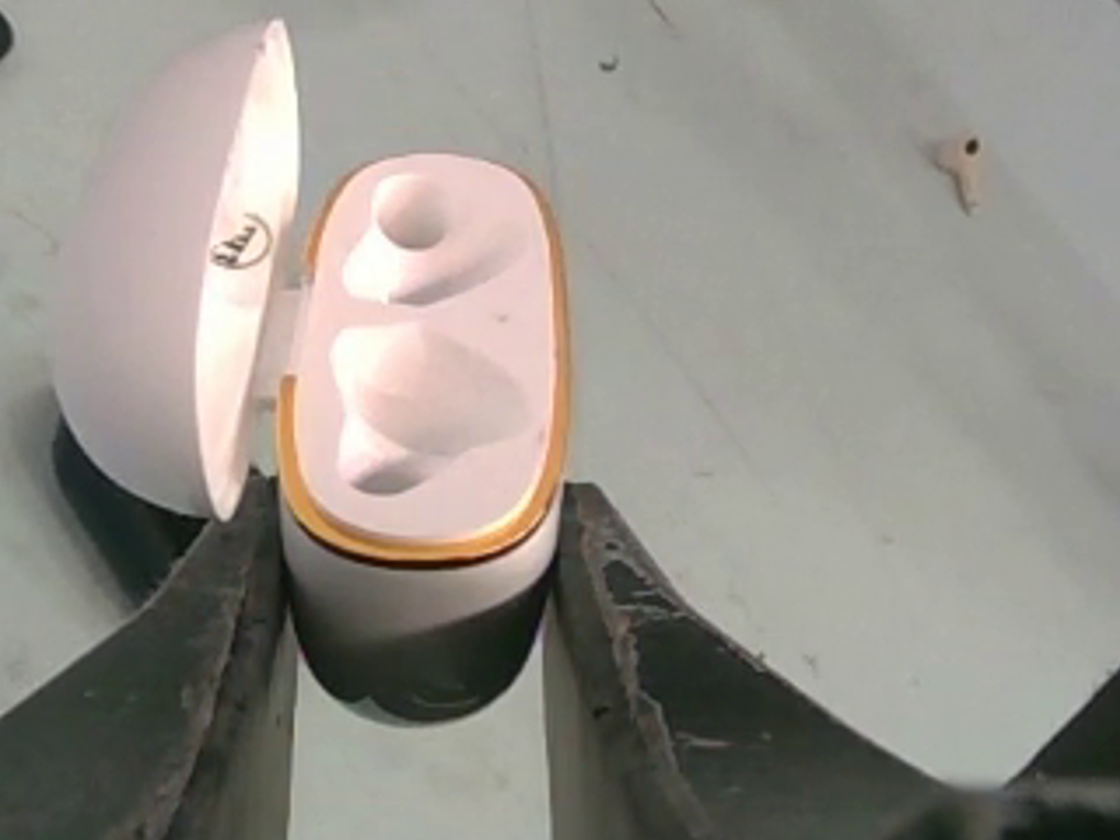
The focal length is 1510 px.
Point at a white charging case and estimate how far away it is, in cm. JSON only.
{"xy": [400, 348], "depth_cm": 12.4}
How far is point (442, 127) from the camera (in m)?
0.455
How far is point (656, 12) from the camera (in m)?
0.545
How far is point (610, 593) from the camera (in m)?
0.111
